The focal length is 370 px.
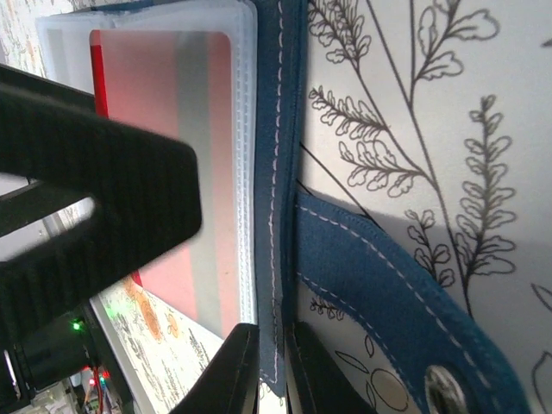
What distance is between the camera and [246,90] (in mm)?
80

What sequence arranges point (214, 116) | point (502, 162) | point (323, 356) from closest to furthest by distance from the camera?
point (502, 162)
point (323, 356)
point (214, 116)

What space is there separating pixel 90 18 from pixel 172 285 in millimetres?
113

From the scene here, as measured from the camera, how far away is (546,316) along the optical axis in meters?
0.049

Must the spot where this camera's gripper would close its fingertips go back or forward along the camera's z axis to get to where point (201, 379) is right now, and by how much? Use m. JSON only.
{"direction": "back", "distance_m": 0.031}

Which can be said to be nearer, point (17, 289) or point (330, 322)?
point (17, 289)

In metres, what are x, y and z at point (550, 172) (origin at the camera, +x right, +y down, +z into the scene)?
(0.033, -0.004, 0.044)

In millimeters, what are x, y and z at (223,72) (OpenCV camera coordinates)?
(-12, -31, 85)

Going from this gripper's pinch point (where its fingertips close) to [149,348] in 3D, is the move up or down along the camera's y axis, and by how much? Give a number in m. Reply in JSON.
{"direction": "down", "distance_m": 0.058}

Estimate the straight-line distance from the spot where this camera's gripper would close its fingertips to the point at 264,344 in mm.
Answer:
10

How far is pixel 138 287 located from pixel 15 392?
0.232 metres

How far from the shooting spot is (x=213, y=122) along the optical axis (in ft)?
0.306

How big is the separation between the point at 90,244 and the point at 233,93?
4.8 cm

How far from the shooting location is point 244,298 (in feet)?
0.353

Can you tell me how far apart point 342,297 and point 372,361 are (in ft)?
0.050

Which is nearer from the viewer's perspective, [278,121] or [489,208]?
[489,208]

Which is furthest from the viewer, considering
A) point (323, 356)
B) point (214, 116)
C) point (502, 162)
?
point (214, 116)

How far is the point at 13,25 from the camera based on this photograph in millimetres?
314

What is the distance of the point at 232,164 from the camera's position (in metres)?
0.092

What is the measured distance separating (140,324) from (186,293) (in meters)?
0.113

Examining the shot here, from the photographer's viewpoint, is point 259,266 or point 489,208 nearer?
point 489,208

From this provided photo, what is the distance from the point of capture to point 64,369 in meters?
0.359

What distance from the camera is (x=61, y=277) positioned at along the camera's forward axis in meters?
0.051

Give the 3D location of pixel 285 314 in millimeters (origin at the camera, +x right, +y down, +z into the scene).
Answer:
(2, 27, 92)

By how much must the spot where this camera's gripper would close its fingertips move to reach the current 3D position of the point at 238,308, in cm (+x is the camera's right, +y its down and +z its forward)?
(-1.2, -0.4, 1.8)

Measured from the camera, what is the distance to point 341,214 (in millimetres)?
71
